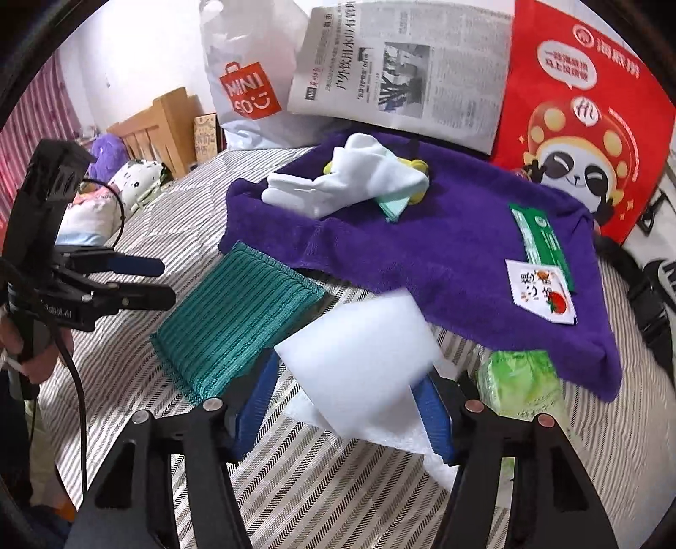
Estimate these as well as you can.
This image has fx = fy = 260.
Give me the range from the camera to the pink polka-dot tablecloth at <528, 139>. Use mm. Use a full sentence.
This image doesn't seem to have a pink polka-dot tablecloth in it.
Give a pixel on a green sachet, and its distance along the optical axis in mm.
<540, 241>, 210 millimetres
Can the camera see the white tissue right now? Yes or no?
Yes.
Depth of pixel <390, 481> minus depth of the white sponge block at <359, 338>? Use mm. Use a full sentence.
Depth-wise, pixel <390, 481> exceeds the white sponge block at <359, 338> by 21 millimetres.
